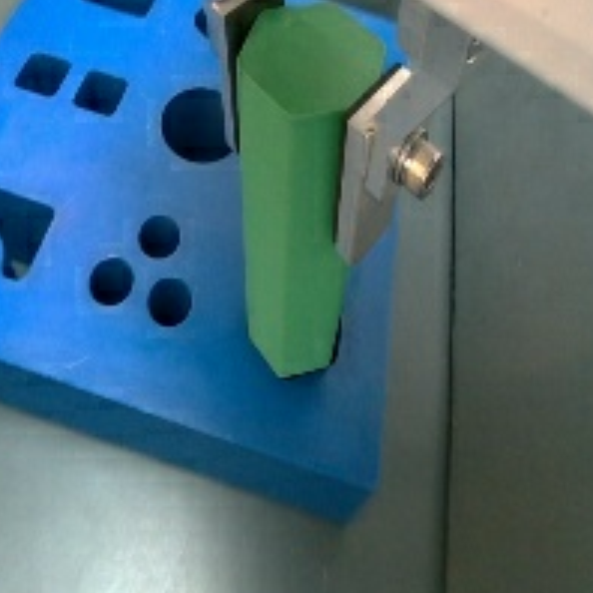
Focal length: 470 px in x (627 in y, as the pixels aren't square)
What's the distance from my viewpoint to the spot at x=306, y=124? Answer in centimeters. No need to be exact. I'd estimate 12 centimeters.
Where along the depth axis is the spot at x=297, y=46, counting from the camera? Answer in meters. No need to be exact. It's roughly 0.13 meters from the lens.
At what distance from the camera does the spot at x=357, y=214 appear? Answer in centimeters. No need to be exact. Somewhere near 13 centimeters.
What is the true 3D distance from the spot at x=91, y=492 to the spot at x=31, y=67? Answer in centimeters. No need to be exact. Best guess: 17 centimeters.
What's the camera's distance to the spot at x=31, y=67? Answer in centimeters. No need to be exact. The camera is 25 centimeters from the spot at x=31, y=67.
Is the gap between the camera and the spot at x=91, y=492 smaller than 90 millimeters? no
